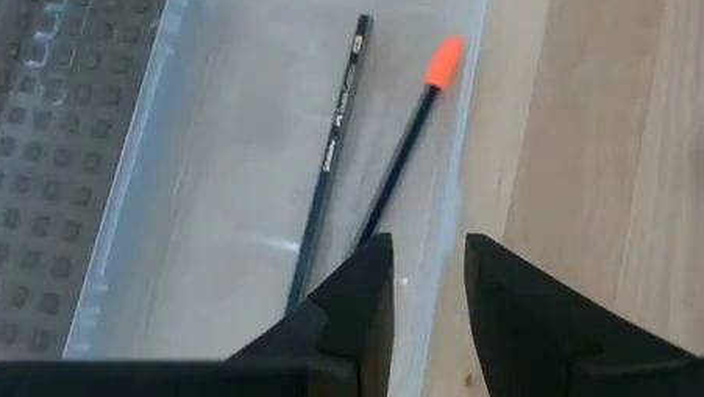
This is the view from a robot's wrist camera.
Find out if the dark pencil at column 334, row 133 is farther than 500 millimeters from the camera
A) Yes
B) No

B)

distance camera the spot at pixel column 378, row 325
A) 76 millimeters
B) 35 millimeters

A)

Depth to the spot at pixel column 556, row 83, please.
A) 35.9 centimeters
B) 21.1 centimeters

B)

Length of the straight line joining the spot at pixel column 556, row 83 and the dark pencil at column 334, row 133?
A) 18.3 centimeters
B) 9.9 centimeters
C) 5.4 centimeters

B)

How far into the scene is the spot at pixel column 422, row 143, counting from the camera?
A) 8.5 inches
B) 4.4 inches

A)

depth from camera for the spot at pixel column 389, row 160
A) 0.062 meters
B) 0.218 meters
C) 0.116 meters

B)

